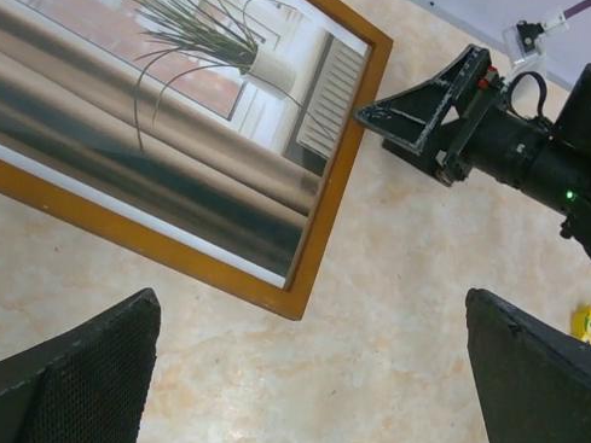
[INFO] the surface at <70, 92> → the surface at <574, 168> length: 42.1 cm
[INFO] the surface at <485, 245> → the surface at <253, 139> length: 31.6 cm
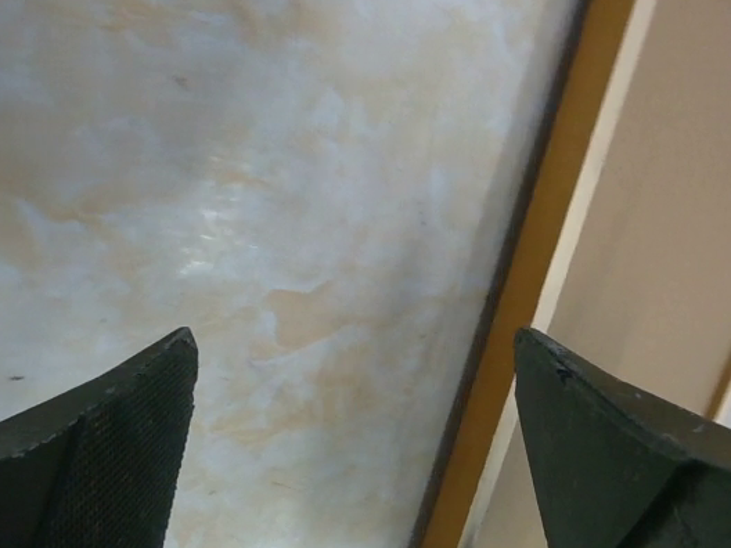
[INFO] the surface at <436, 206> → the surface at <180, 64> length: 12.5 cm
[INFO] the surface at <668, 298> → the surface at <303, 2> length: 32.3 cm
